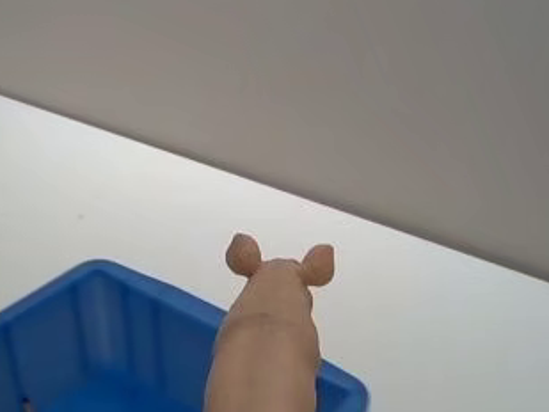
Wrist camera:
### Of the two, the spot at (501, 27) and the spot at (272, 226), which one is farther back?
The spot at (272, 226) is further away.

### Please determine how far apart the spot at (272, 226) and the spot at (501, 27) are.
Best guess: 21.8 cm.

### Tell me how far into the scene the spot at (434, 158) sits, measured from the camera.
It's roughly 54.3 cm from the lens.

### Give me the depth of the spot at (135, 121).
It's 69.7 cm away.

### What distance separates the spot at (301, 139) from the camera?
Roughly 60.3 cm.

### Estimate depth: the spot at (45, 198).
Somewhere near 58.8 cm.

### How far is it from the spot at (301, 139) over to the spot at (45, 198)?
I'd say 22.3 cm.

